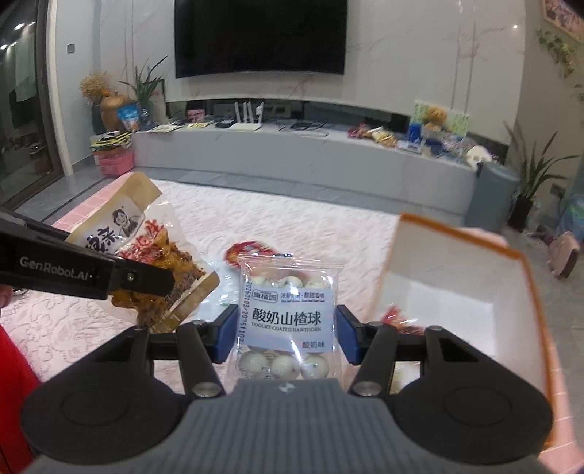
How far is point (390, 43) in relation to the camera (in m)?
1.18

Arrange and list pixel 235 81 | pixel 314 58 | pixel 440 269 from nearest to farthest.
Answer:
1. pixel 440 269
2. pixel 314 58
3. pixel 235 81

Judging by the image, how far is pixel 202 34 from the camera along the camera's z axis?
4.375 ft

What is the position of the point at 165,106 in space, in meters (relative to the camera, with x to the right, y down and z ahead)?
(-0.984, -1.124, 1.825)

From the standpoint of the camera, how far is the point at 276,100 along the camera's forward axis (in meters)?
1.63

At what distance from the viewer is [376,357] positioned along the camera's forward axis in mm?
76

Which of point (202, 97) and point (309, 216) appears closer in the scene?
point (309, 216)

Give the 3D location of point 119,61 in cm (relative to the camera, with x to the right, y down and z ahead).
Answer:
(-146.0, -160.2, 159.8)

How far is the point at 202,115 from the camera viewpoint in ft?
5.99

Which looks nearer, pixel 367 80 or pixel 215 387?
pixel 215 387

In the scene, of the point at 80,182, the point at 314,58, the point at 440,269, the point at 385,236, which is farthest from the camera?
the point at 80,182

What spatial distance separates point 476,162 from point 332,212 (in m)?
1.25

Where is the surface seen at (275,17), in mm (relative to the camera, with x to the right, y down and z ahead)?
(-81, -1356, 1188)

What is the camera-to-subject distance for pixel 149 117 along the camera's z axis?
1.80 m

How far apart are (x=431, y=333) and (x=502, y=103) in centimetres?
190.1

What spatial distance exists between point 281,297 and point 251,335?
0.082ft

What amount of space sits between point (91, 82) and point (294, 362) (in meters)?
2.70

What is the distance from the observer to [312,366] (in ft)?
0.41

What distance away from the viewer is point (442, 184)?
136.6 centimetres

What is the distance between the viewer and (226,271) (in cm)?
40.6

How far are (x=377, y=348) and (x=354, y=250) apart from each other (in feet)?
1.33

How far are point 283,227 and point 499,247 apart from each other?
384 mm

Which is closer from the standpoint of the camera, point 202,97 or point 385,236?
point 385,236
